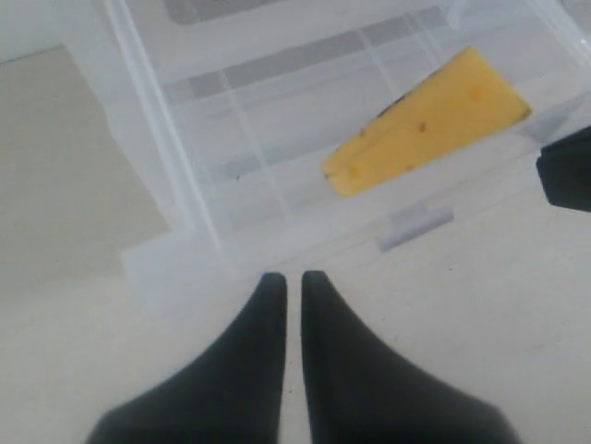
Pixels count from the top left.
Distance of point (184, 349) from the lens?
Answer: Estimated at 31cm.
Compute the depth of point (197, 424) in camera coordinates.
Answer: Its depth is about 5cm.
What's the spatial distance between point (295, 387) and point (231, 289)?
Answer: ~24cm
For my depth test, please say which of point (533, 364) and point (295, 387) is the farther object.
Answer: Point (533, 364) lies farther out.
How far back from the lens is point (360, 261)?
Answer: Estimated at 34cm.
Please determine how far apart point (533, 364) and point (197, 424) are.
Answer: My estimate is 31cm.
